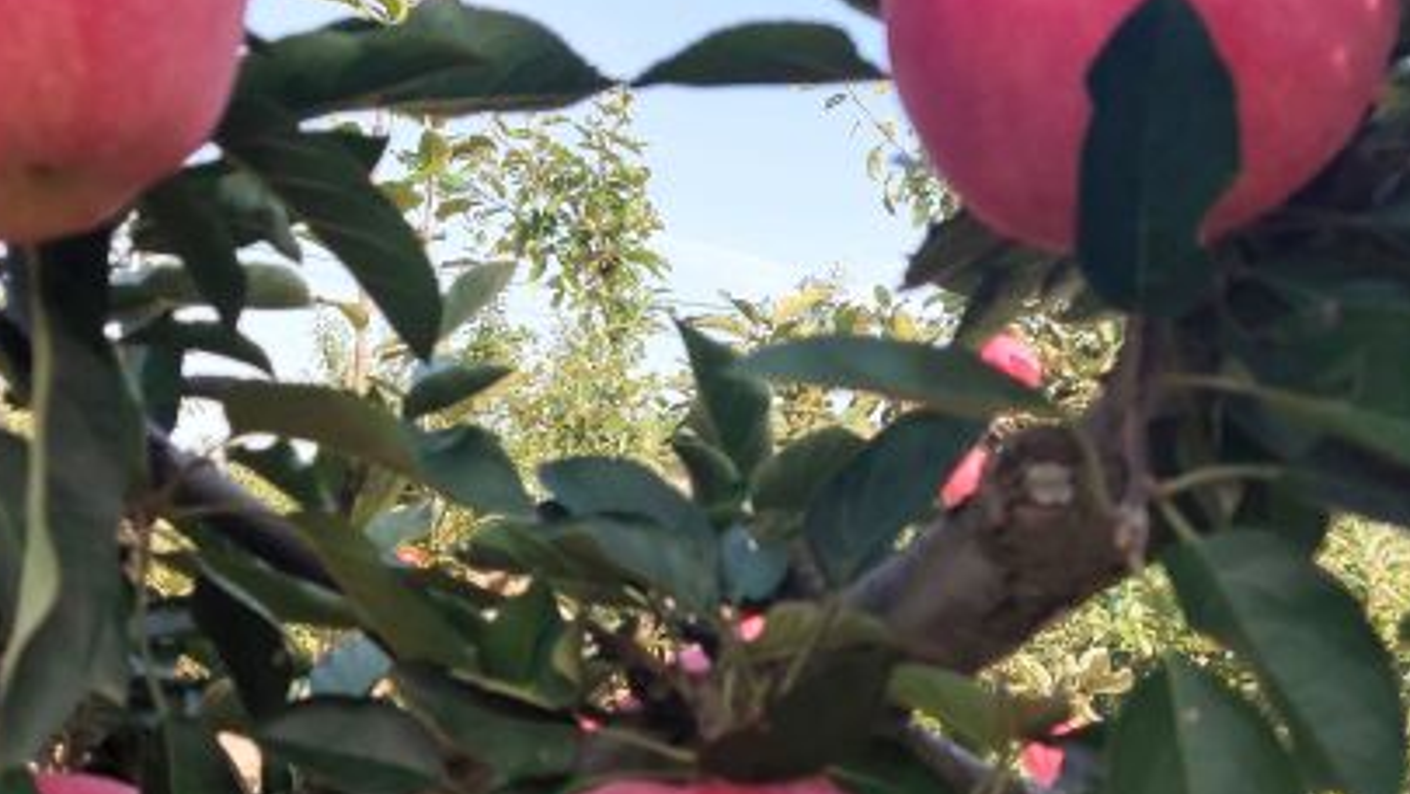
Work out whether the green leaf at <67, 506> or the point at <590, 750> is the more distant one.
the point at <590, 750>
What's the z-distance of the point at <1317, 214> from the camera? Roughly is fine. Spell it out.
fifty-one centimetres
distance camera the point at <795, 729>
Roughly is fine. Spell it out.
fifty-two centimetres
Is the point at <1275, 151> out past 68 centimetres from the camera?
no
Tell me how far it is between the green leaf at <67, 506> and the point at <1317, 214>. Roughly is fine. Spell it out.
twenty-one centimetres
